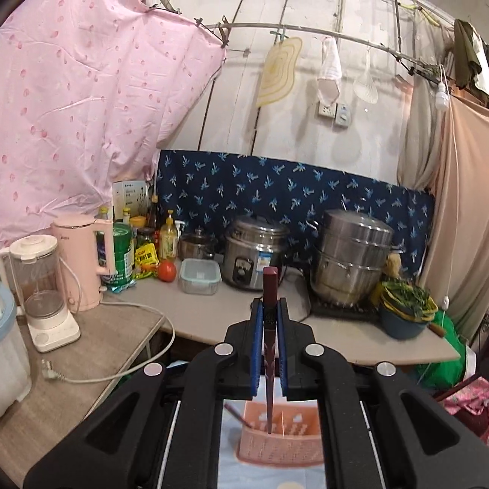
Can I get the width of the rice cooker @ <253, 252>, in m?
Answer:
0.225 m.
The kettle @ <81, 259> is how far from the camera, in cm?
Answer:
44.6 cm.
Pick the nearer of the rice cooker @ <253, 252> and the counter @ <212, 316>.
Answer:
The counter.
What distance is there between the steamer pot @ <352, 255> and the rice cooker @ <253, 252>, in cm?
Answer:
34.3 cm.
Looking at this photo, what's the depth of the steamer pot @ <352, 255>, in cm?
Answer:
73.1 cm.
